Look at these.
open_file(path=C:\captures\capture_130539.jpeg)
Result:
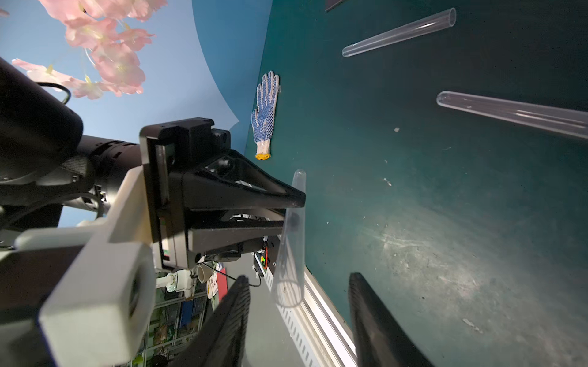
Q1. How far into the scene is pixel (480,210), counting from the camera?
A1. Approx. 7.1 inches.

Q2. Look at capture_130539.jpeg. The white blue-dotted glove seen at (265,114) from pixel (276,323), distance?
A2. Approx. 17.8 inches.

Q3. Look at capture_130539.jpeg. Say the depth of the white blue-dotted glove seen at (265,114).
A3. Approx. 21.0 inches.

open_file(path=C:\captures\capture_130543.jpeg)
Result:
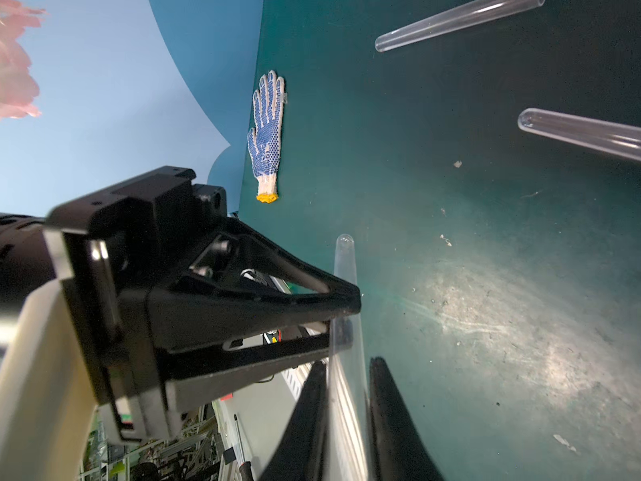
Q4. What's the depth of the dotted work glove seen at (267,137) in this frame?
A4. Approx. 18.8 inches.

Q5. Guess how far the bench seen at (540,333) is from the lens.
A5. Approx. 6.7 inches.

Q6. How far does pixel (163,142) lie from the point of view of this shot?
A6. Approx. 22.9 inches.

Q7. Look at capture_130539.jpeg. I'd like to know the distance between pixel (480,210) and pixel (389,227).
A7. Approx. 3.5 inches.

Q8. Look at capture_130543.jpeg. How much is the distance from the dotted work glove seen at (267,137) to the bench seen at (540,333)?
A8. Approx. 17.8 inches.

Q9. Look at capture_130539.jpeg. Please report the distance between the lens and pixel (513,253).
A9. Approx. 6.4 inches.

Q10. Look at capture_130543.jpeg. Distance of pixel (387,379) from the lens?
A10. Approx. 3.0 inches.

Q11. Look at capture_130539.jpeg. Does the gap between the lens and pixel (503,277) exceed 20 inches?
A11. No.

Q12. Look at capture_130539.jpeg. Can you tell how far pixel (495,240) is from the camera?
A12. Approx. 6.7 inches.

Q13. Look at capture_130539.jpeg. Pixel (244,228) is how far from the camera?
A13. Approx. 5.7 inches.

